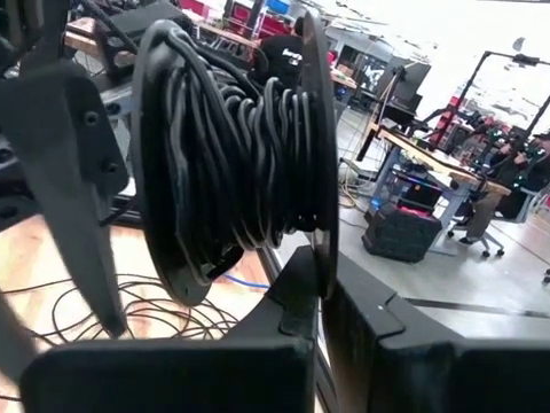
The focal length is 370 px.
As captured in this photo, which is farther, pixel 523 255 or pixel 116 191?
pixel 523 255

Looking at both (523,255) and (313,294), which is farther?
(523,255)

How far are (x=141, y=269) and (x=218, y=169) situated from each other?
46.9cm

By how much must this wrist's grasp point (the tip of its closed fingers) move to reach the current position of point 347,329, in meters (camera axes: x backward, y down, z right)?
(0.036, 0.007, 0.002)

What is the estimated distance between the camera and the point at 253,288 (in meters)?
0.561

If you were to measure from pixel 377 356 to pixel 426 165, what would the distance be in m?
3.145

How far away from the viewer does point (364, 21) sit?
453.5 cm

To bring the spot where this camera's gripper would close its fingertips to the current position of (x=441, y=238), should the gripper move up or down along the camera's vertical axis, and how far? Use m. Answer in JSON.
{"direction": "down", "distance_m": 0.267}

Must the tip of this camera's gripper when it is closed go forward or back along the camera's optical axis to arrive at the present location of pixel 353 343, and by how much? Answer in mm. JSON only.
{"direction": "back", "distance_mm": 39}

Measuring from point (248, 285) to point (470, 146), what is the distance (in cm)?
329.3

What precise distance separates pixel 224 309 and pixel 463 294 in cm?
265.8

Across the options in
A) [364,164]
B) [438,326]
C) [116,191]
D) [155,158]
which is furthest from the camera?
[364,164]

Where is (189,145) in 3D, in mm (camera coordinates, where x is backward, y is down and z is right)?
(-94, -16, -22)

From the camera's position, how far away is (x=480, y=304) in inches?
103.08

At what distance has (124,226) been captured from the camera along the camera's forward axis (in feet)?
1.935

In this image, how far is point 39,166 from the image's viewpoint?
4.47 inches

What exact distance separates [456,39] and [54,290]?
478.9cm

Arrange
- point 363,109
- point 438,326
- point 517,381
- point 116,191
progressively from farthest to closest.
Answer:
point 363,109 > point 116,191 > point 438,326 > point 517,381

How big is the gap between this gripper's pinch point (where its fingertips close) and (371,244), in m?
2.711

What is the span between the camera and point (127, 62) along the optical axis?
156 millimetres

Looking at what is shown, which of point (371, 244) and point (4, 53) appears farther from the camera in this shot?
point (371, 244)

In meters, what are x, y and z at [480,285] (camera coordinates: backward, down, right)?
(-2.919, 0.629, 1.650)

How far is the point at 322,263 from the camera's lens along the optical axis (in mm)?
89

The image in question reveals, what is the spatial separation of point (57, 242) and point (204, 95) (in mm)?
60

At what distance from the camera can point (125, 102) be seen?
153mm

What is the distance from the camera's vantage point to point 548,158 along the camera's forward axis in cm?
300.6

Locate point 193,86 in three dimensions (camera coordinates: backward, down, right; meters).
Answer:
(-0.091, -0.030, -0.020)
